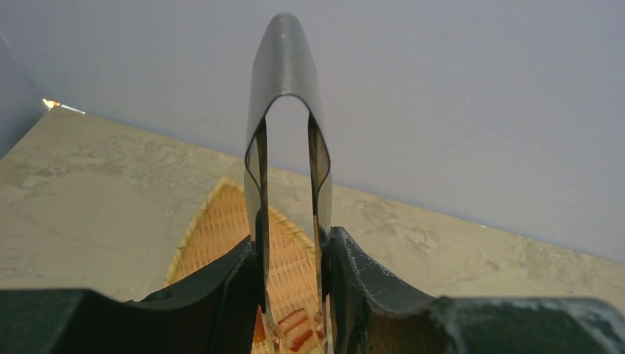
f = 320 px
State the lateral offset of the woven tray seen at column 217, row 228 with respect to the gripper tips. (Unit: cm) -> 11.5 centimeters left
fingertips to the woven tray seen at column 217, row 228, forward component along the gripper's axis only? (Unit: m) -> approximately 0.134 meters
